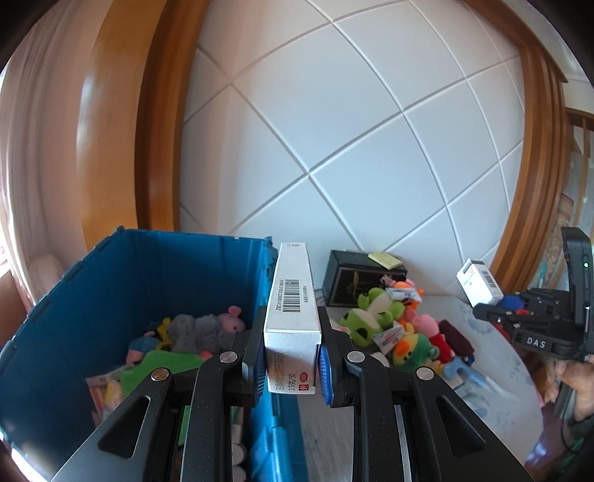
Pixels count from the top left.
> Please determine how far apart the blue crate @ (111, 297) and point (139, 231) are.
7.3 in.
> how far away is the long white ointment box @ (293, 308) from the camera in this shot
4.2 in.
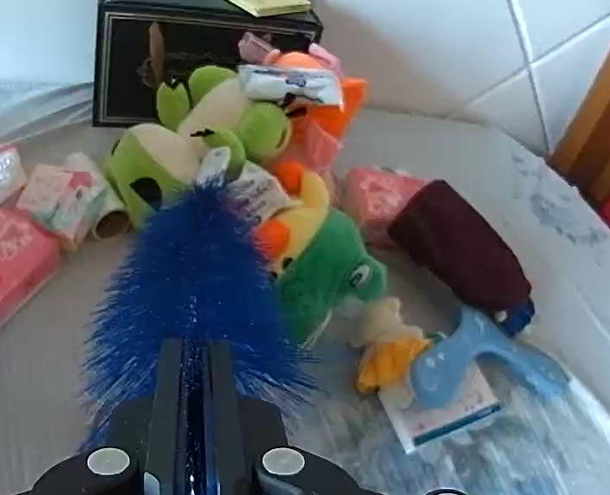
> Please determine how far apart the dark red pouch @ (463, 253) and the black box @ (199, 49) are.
15.7 in.
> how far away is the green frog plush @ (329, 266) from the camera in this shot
18.7 in.
